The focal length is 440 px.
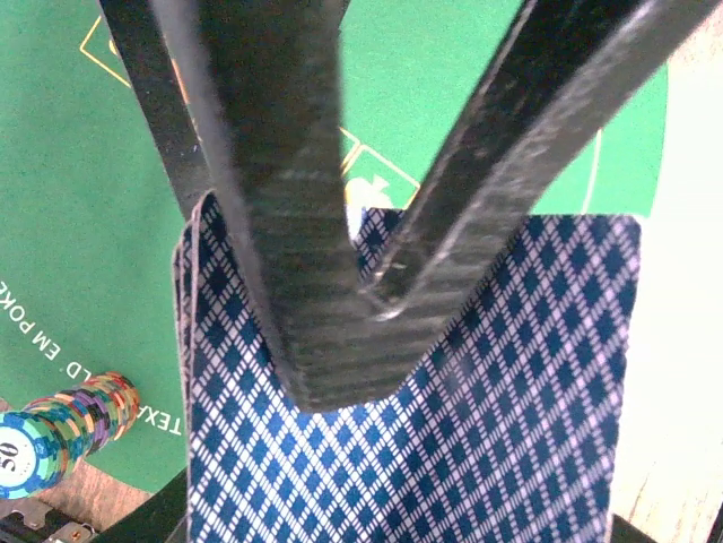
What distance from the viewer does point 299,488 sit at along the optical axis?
5.8 centimetres

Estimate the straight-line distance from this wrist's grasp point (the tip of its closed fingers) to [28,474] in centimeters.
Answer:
19.5

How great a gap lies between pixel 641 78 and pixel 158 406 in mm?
304

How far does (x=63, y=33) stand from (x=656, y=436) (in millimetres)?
436

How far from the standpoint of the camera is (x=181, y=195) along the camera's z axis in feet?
0.37

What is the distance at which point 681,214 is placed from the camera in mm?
249

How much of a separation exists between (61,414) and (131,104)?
0.18 meters

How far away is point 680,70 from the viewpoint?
0.24 m

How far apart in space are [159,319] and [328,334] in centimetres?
26.5

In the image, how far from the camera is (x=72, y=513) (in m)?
0.29

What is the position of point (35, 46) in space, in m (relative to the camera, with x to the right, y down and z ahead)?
(-0.208, -0.144, 0.276)

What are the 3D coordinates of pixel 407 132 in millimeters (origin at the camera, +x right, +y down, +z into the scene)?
(24, -83, 258)

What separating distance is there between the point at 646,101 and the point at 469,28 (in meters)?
0.11

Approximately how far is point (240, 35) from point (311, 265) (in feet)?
0.06

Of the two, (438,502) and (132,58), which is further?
(132,58)

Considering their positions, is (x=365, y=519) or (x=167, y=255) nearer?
(x=365, y=519)

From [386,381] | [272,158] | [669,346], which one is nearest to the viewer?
[272,158]

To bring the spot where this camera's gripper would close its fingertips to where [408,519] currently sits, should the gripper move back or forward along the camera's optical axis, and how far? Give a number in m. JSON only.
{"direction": "back", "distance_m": 0.036}

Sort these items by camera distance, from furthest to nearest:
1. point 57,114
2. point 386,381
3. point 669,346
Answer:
point 57,114 > point 669,346 > point 386,381

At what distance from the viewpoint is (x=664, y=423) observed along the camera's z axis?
0.26 meters

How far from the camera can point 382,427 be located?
0.200ft

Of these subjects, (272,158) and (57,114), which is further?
(57,114)

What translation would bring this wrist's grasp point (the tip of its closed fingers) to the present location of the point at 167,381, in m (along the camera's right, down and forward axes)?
(-0.126, 0.032, 0.183)

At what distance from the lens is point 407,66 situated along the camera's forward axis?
0.26m

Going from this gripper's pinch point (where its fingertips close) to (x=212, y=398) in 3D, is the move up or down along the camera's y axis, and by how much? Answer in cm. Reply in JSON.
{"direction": "up", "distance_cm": 2.0}

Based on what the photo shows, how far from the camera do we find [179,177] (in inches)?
4.37

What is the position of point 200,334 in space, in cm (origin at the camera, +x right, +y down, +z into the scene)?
(-1.9, 0.7, 5.1)
